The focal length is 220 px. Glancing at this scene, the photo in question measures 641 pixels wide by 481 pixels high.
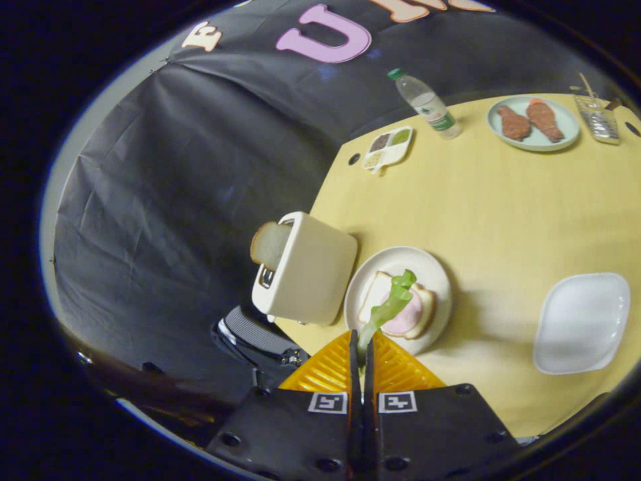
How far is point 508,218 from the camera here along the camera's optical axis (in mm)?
237

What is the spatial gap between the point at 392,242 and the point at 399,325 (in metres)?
0.189

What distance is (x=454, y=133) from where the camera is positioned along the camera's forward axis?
0.375 meters

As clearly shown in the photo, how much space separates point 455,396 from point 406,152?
0.589 metres

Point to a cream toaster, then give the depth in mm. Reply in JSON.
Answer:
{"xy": [310, 273], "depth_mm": 411}

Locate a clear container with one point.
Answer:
(597,118)

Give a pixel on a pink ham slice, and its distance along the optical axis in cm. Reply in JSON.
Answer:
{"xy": [406, 320], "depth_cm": 29.5}

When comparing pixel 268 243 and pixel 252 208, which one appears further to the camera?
pixel 252 208

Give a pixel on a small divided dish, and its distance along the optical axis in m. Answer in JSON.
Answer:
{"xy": [388, 146], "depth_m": 0.547}

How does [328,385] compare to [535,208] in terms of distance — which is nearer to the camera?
[328,385]

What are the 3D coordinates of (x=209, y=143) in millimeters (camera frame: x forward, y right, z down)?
(725, -476, -445)

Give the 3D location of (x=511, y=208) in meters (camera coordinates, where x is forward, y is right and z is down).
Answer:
(0.237, 0.286, -0.062)

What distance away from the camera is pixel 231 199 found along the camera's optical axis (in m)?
0.826

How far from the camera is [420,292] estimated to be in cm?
29.6

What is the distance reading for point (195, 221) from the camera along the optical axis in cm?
78.0

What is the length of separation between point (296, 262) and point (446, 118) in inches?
18.29

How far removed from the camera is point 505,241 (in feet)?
0.759

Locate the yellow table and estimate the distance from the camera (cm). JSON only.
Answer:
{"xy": [507, 200], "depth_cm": 24.6}

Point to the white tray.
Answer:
[579,324]

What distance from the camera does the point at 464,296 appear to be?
0.838ft

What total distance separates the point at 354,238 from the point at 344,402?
47.3cm

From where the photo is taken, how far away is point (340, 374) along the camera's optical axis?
0.289ft
